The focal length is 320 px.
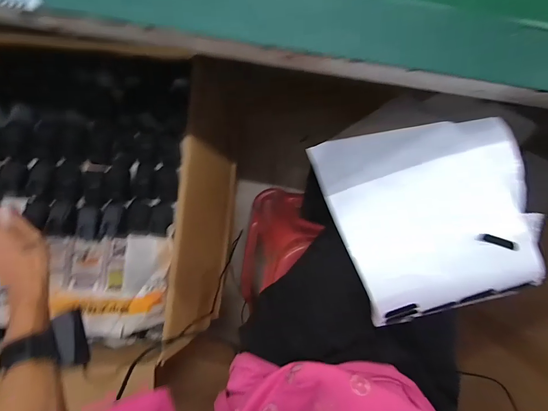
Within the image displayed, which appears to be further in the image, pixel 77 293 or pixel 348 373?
pixel 77 293

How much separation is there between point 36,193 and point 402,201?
0.608 metres

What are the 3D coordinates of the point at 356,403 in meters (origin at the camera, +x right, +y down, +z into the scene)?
(0.090, 0.217, 0.364)

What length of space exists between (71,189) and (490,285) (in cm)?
65.8

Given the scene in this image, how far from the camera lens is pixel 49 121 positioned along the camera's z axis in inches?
21.30

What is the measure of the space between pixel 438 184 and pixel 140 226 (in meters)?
0.501

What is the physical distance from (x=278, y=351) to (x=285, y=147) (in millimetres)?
649

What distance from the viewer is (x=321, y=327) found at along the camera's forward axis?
45.1cm

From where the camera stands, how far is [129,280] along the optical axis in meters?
0.612

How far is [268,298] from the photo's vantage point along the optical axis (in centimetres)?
46.5

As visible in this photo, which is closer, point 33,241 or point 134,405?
point 134,405

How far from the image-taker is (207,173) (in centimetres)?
64.0

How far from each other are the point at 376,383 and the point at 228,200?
494 mm

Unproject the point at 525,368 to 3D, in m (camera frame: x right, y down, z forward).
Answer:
(0.431, 0.279, 0.576)

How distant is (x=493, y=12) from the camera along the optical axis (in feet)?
3.972

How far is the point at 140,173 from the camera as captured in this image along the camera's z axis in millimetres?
607

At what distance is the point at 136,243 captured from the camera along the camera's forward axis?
618mm

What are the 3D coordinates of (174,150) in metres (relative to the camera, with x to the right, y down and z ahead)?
(-0.197, -0.108, 0.607)

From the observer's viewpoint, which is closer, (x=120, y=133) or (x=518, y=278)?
(x=518, y=278)

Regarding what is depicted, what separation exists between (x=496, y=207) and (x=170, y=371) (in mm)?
743

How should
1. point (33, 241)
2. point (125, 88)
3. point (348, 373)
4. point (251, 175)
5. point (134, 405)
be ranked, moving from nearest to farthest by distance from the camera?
1. point (134, 405)
2. point (348, 373)
3. point (33, 241)
4. point (125, 88)
5. point (251, 175)

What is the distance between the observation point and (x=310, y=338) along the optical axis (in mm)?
448

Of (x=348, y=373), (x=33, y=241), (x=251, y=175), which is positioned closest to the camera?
(x=348, y=373)
